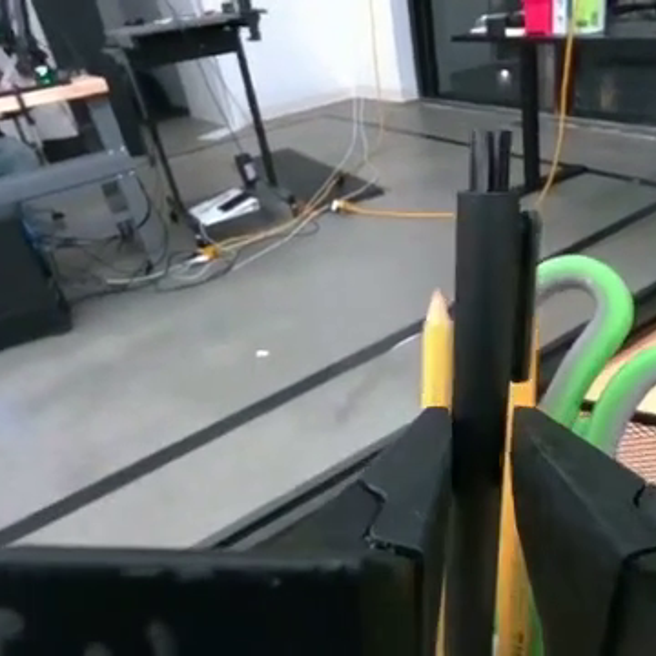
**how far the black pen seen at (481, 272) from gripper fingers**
0.033 m

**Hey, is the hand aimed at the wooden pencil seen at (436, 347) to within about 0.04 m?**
yes

